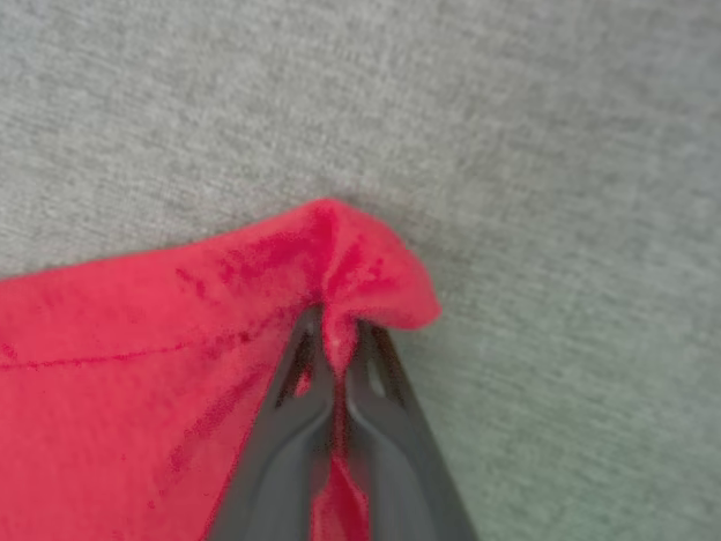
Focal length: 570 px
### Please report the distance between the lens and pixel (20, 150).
9.4 centimeters

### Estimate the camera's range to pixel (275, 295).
9.2 centimeters

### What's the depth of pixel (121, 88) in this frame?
9.2 centimeters

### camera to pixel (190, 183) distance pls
9.2 centimeters

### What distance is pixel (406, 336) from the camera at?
9.2 centimeters

